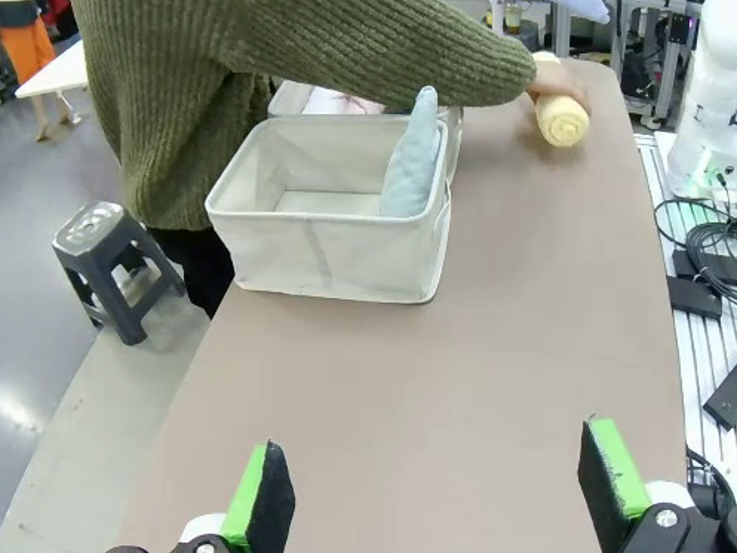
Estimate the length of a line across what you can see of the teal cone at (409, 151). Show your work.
True size: about 5.0 cm
Endpoints: (395, 148), (434, 158)
Size in pixels = sqrt((434 - 395)^2 + (158 - 148)^2) = 40 px
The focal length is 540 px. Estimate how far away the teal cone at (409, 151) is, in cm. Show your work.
Distance from the camera = focal length * true size / size in pixels = 540 * 5.0 / 40 = 67.5 cm
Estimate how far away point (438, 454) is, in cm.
54.4
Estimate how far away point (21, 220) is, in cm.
251.5
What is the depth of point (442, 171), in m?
0.658
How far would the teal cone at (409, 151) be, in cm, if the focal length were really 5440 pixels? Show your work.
Distance from the camera = focal length * true size / size in pixels = 5440 * 5.0 / 40 = 680.0 cm
